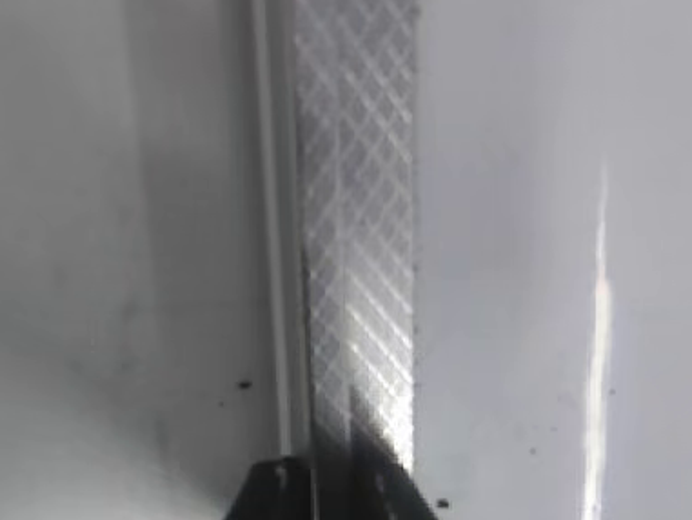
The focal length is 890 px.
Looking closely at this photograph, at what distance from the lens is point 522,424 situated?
128 mm

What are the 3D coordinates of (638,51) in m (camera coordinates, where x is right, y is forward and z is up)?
(0.037, 0.117, 0.026)

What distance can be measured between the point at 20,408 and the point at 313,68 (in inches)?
2.06

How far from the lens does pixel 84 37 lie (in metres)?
0.095

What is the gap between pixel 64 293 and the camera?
10.2cm

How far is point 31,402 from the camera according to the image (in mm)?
104

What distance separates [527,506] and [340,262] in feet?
0.174

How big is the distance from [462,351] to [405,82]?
3.8cm

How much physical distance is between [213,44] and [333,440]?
0.163 ft

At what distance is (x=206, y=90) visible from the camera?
101 millimetres

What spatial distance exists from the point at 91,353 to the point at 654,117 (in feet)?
0.257

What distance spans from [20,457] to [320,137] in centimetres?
5.3

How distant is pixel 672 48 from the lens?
119 mm

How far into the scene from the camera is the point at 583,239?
12.3cm

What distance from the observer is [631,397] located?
13.4 cm

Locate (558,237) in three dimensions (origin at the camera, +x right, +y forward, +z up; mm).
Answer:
(28, 121, 3)

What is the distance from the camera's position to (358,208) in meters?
0.105

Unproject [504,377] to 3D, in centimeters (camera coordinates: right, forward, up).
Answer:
(2.2, 12.5, -1.6)
